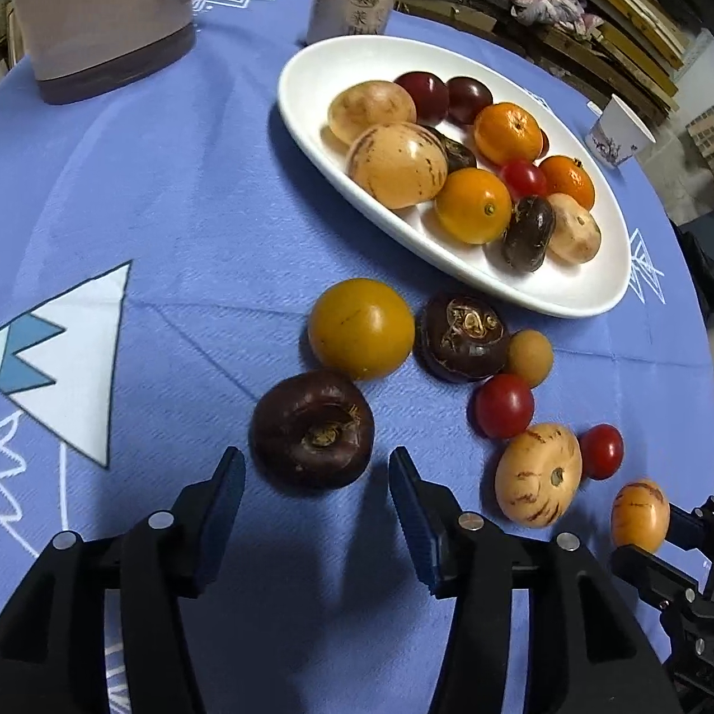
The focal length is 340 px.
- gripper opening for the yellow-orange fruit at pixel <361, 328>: 3.7 centimeters
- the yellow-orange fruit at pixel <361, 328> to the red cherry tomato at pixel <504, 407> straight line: 6.9 centimeters
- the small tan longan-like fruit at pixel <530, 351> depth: 12.9 centimeters
